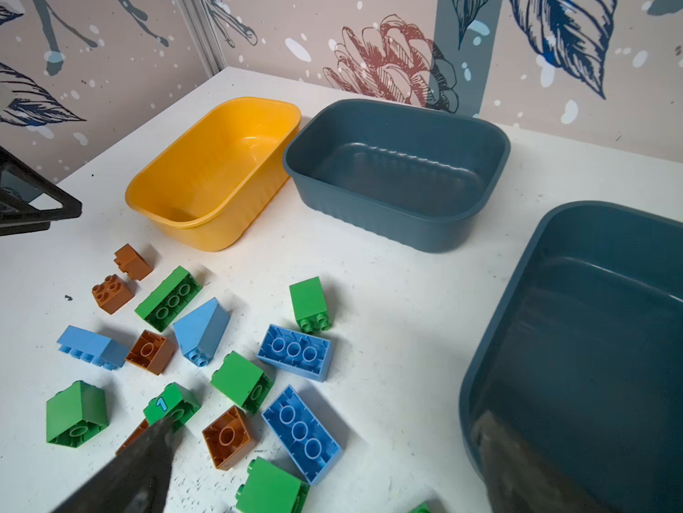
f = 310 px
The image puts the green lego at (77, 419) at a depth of 271 mm.
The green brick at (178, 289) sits 305 mm from the gripper's fingertips.
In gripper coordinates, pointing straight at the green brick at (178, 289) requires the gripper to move down.
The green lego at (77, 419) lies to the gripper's left.
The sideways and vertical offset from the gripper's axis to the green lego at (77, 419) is 218 mm left and 154 mm down.
